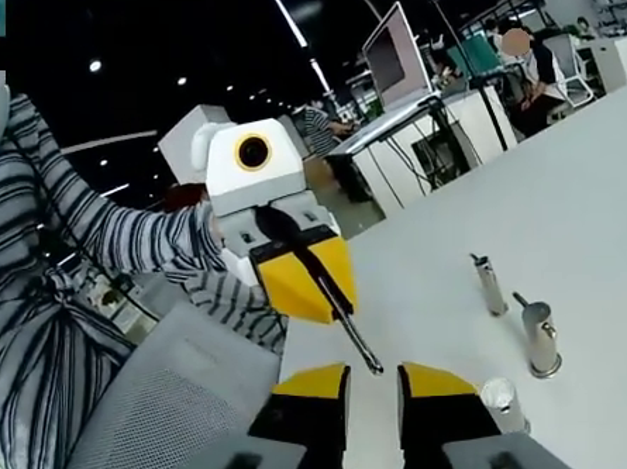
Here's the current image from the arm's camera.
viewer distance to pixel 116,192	429 centimeters
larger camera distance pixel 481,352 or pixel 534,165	pixel 534,165
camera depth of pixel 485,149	184 centimeters
